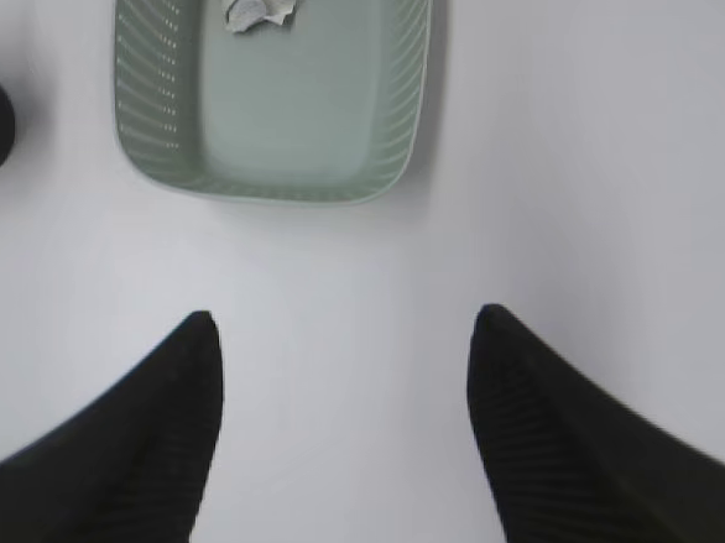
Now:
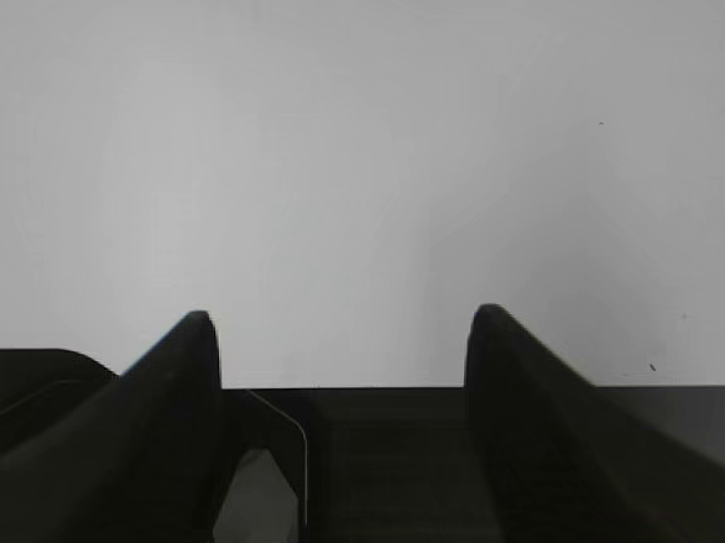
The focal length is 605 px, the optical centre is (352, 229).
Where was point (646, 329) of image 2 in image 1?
out of view
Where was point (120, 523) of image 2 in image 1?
on the gripper
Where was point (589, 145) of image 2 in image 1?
out of view
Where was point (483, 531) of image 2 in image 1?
out of view
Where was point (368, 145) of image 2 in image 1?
out of view
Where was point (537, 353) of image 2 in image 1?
on the gripper
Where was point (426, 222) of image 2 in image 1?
out of view
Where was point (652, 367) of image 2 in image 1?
out of view
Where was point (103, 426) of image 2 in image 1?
on the gripper
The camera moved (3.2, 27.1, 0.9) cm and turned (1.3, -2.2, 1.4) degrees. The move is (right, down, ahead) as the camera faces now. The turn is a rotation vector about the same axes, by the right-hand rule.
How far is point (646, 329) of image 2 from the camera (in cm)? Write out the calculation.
In image 1: out of view, so can't triangulate
Depth by eye ≈ 35.1 cm
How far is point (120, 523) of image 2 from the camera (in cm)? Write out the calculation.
In image 1: it moves with the camera, so can't triangulate
Depth by eye ≈ 7.1 cm
